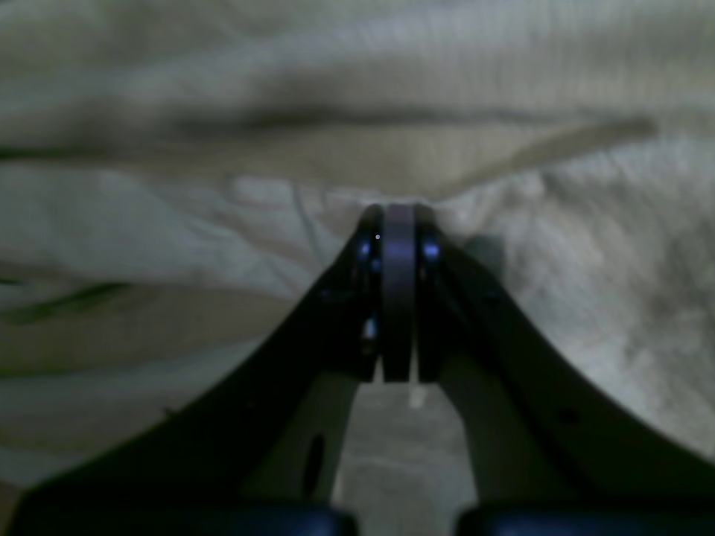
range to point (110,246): 6.1 in
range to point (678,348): 4.5 in
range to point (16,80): 6.0 in
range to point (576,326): 4.7 in
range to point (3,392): 6.9 in
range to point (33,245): 6.4 in
